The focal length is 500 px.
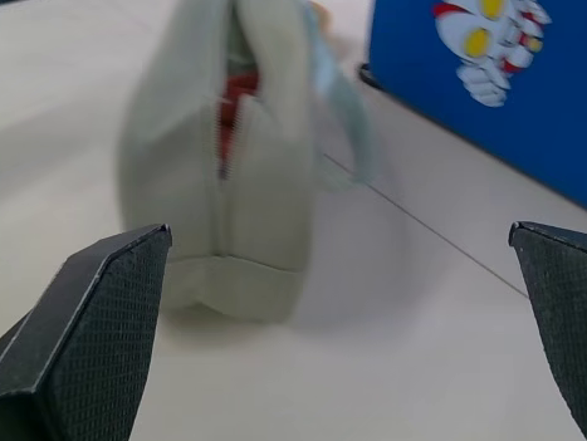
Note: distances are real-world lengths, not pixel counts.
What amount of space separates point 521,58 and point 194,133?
286mm

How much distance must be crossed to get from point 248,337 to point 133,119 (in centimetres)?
14.8

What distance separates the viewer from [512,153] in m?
0.430

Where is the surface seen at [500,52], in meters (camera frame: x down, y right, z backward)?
(-0.135, 0.166, -0.393)

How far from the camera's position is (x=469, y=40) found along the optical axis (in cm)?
40.7

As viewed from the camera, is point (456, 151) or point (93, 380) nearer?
point (93, 380)

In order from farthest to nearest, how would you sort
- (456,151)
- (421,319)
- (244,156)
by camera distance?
(456,151) > (421,319) > (244,156)

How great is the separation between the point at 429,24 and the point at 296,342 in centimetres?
29.9

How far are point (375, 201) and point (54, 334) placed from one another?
0.355m

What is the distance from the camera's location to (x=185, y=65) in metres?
0.255

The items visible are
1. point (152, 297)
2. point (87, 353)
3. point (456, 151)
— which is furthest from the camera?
point (456, 151)

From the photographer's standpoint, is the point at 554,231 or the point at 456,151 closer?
the point at 554,231

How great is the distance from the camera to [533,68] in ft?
1.246

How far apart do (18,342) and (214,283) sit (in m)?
0.212

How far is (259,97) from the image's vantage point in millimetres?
250

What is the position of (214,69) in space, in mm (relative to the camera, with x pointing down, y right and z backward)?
(-79, -41, -258)

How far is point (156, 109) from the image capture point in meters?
0.232

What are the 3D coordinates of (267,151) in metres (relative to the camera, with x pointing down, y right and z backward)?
(-0.032, -0.012, -0.228)

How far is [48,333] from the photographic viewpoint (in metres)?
0.063

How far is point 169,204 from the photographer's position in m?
0.236

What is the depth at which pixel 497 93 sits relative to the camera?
1.355 ft

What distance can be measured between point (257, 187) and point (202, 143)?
1.26 inches

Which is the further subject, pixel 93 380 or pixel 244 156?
pixel 244 156
